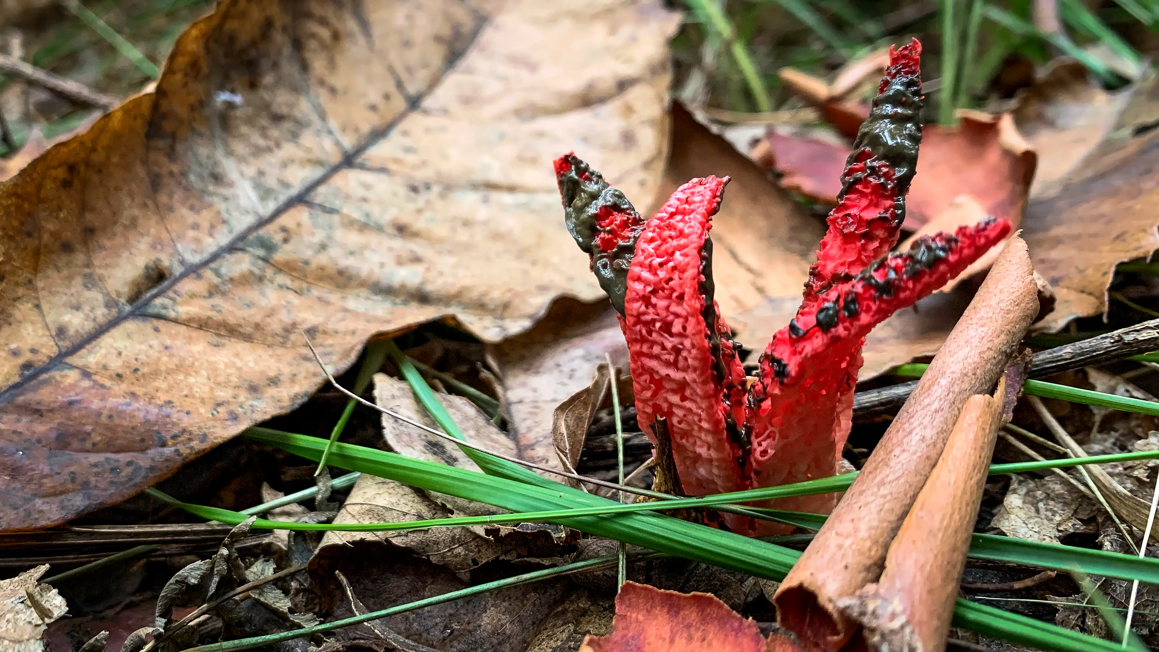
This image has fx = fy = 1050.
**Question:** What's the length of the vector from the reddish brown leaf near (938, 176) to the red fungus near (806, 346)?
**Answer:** 120 mm

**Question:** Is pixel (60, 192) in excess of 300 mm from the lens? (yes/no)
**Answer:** No

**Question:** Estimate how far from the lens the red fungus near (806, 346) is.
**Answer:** 128 mm

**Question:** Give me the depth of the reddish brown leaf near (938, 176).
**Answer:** 231 mm

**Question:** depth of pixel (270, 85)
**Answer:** 221 mm

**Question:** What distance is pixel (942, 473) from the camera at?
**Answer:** 124 mm

